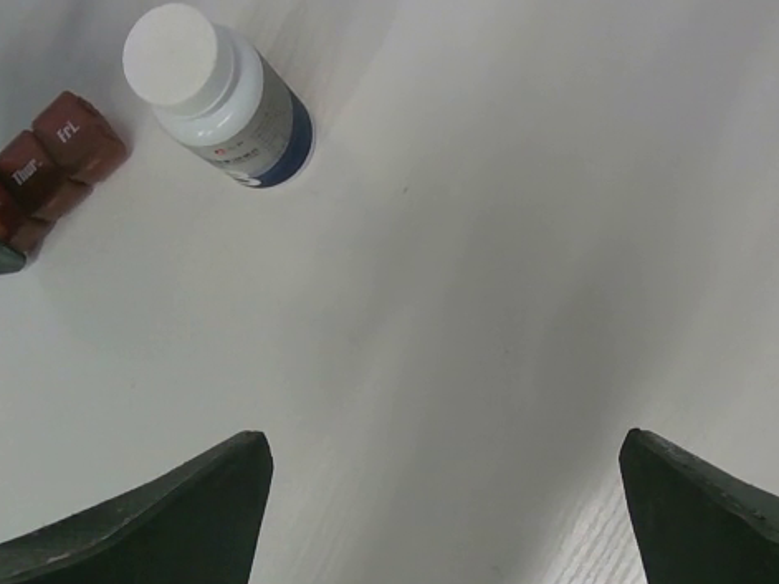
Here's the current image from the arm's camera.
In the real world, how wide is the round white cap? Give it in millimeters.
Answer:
41
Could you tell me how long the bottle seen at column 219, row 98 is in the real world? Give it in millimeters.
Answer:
88
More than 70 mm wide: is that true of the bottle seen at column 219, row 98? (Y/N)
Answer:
N
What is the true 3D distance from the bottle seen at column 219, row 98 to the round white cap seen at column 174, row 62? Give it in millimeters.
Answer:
19
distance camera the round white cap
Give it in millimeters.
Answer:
238
